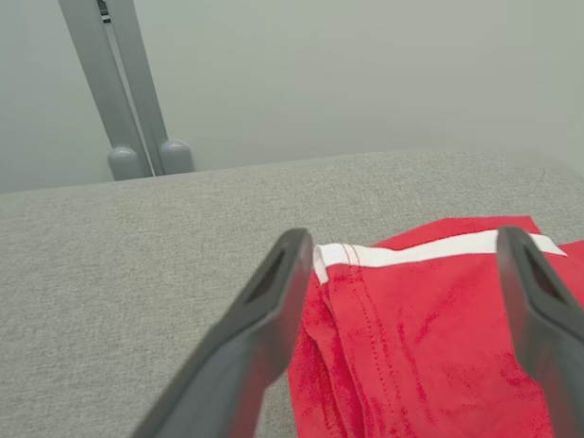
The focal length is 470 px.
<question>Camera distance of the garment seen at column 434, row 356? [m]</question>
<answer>around 0.185 m</answer>
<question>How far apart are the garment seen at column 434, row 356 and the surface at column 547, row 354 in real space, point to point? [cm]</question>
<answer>around 11.6 cm</answer>
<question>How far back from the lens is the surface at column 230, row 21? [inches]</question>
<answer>around 23.7 in</answer>
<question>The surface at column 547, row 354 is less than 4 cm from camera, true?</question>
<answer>nope</answer>
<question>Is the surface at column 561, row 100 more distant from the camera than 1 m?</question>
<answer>nope</answer>
